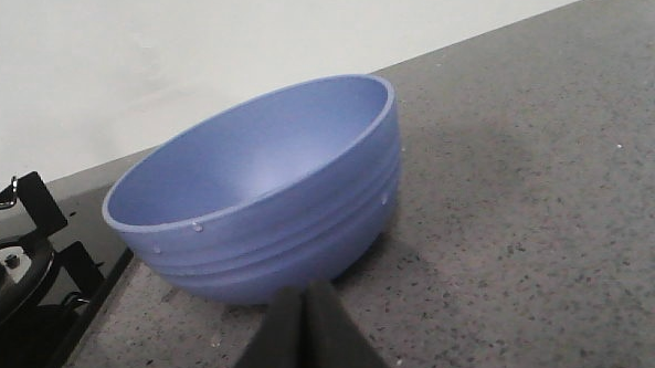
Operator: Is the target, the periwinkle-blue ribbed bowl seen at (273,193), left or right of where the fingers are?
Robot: left
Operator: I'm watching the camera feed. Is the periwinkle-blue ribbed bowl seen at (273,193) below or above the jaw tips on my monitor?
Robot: above
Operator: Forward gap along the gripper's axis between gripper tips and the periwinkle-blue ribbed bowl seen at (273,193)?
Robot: about 82 mm
